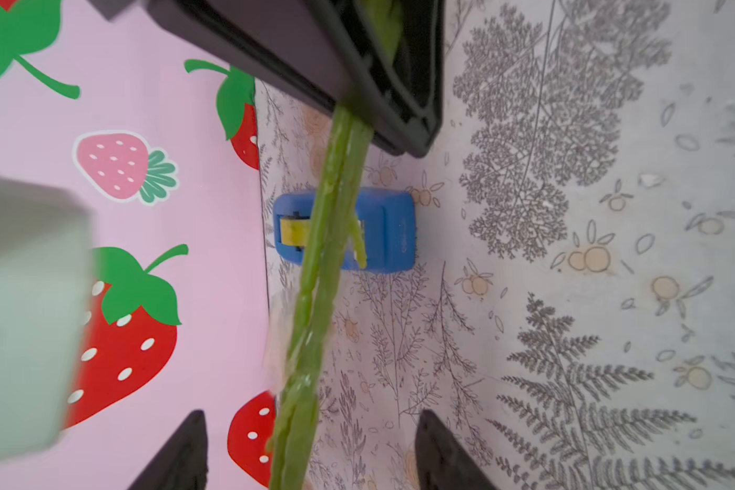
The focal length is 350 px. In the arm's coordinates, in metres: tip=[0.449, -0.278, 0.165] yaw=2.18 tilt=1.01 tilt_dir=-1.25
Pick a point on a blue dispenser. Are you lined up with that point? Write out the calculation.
Blue dispenser: at (391, 231)
Going straight down, the gripper lands at: (316, 423)
Offset right in the image ≈ -0.089 m (as if seen from straight overhead; perspective puts the point's pixel right of the landing spot)
Offset up in the image ≈ 0.014 m
Image right, in the arm's axes = (cos(yaw), sin(yaw)) = (cos(2.18), sin(2.18)) = (-0.572, 0.820)
Image up, in the arm's axes = (-sin(yaw), cos(yaw)) = (-0.820, -0.572)
Move = offset right · image right + offset up · image up = -0.089 · (-0.572, 0.820) + 0.014 · (-0.820, -0.572) = (0.039, -0.081) m
Goal = tip + move = (0.449, -0.278) + (0.039, -0.081) = (0.488, -0.359) m
Distance to move = √(0.039² + (-0.081)²) = 0.090 m
Lined up (within 0.02 m)? 0.090 ≥ 0.02, so no
